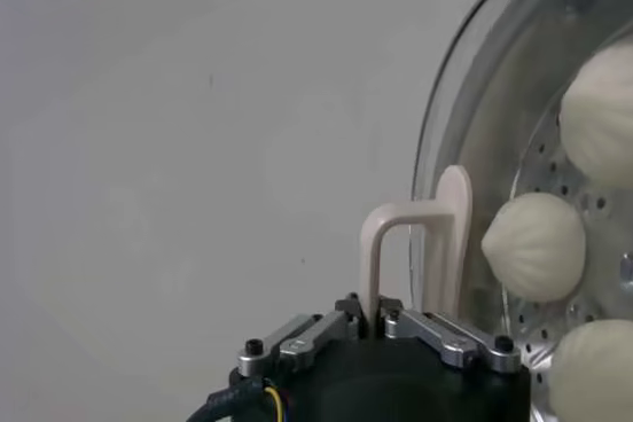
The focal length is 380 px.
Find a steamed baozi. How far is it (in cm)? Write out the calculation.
Position in the image: (533, 242)
Edge pixels: (513, 294), (561, 200)
Apparent size = sqrt((561 - 513)^2 + (294 - 200)^2) = 106 px
Real size: about 7.3 cm
Depth = focal length * real size / apparent size = 380 * 7.3 / 106 = 26.2 cm
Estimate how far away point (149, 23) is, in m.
0.467
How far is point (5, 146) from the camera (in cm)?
46.5
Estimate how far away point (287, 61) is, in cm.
49.3
